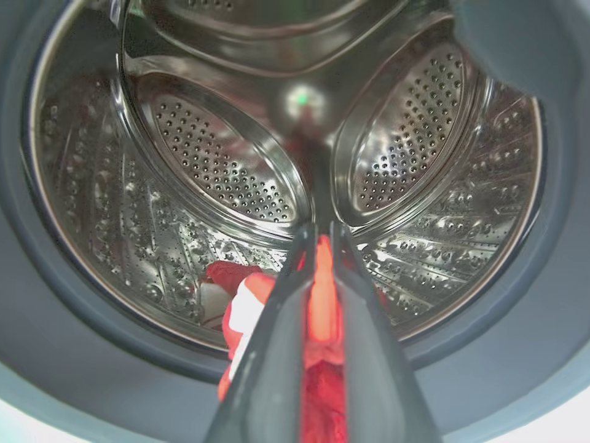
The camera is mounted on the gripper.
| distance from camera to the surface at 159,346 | 26.0 centimetres. |
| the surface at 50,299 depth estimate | 19.4 centimetres. |
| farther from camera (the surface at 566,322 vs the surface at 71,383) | The surface at 71,383. |
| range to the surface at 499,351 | 19.0 centimetres. |
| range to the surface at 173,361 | 25.9 centimetres. |
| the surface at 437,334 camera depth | 24.7 centimetres. |
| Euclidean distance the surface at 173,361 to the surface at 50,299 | 10.5 centimetres. |
